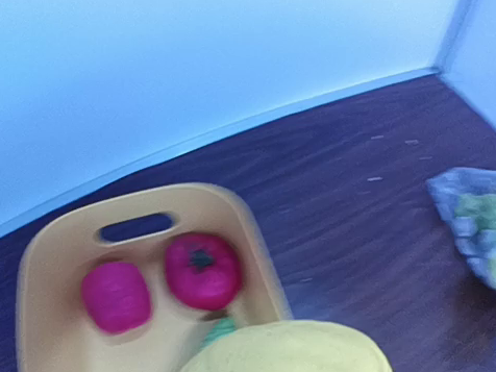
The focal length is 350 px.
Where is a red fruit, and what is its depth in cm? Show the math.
Location: (203, 269)
Edge pixels: (165, 271), (241, 271)
Size in the image = 241 - 165 = 76 px
True size: about 7.3 cm
Depth = focal length * true size / size in the image = 350 * 7.3 / 76 = 33.6 cm
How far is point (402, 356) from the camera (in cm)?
35.0
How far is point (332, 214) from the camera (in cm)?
43.9
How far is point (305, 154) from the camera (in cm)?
48.7
